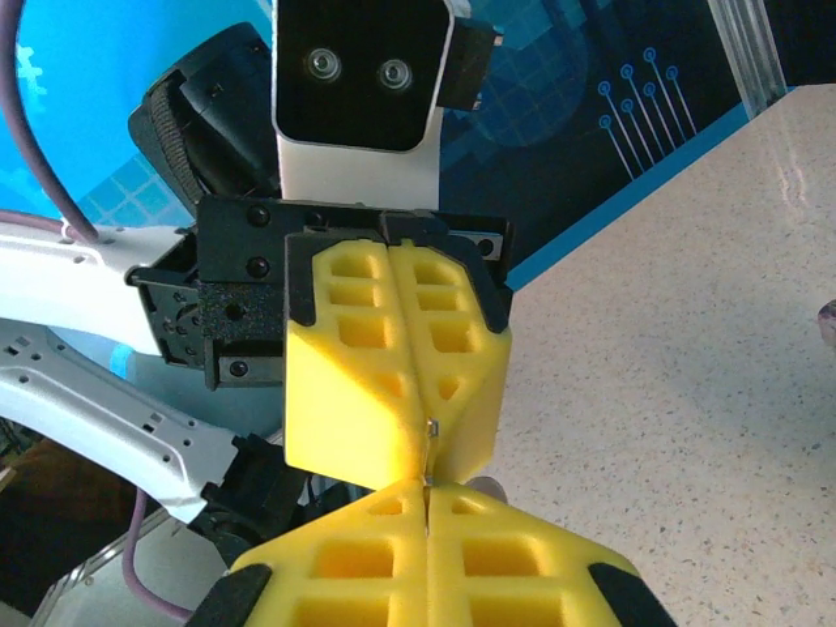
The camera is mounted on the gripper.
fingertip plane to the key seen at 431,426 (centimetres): 0.5
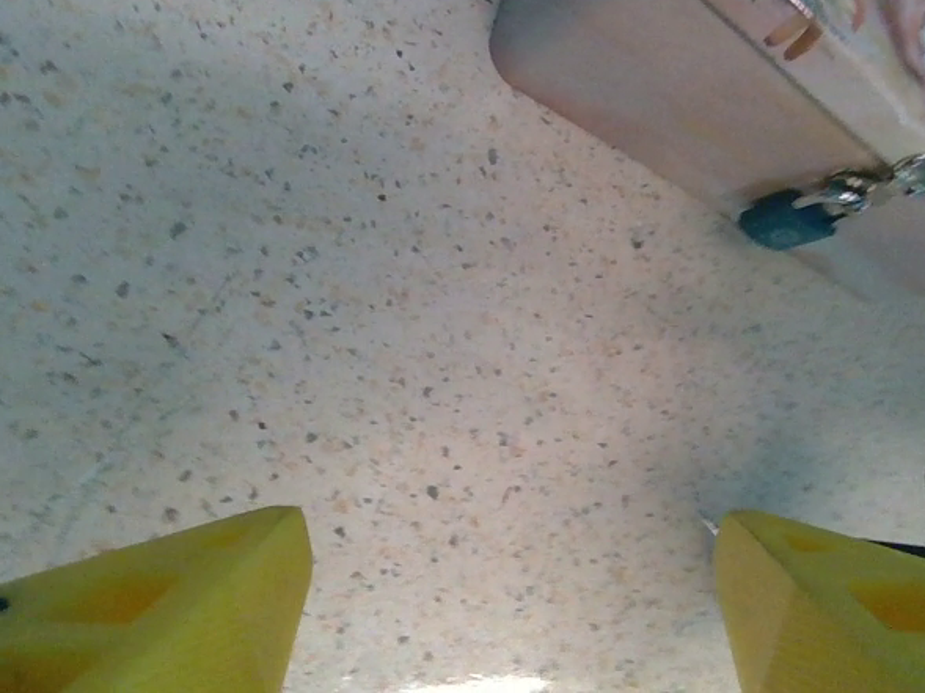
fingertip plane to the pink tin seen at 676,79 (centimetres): 12.2
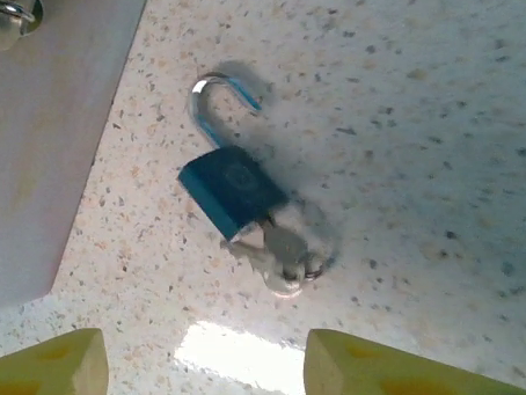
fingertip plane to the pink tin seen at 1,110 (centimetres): 6.1
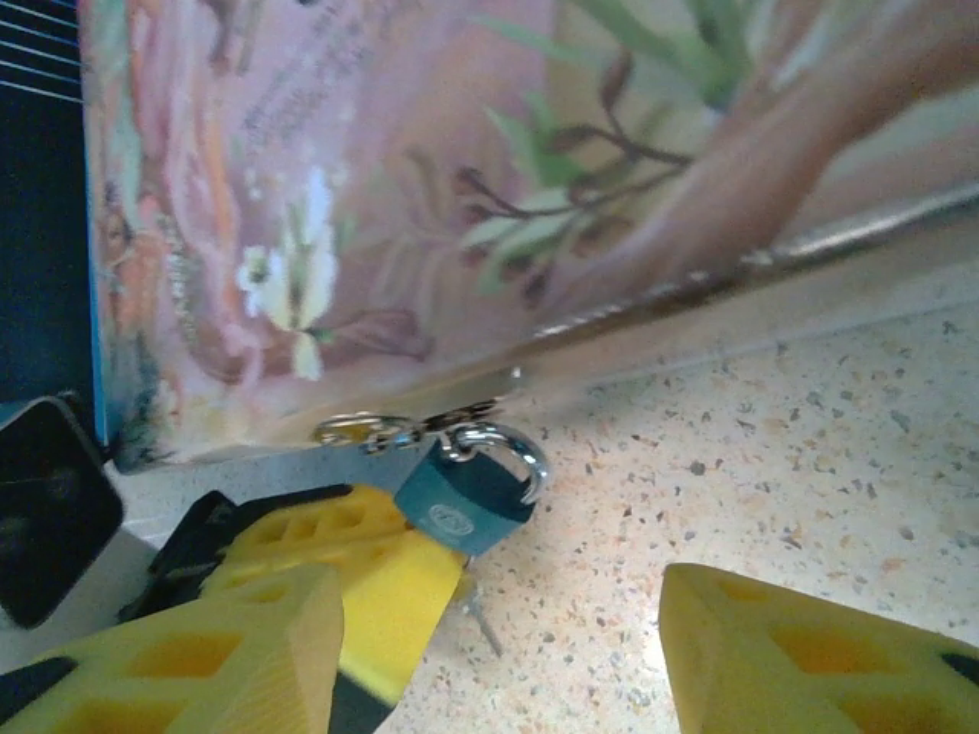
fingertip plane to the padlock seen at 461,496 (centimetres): 3.3
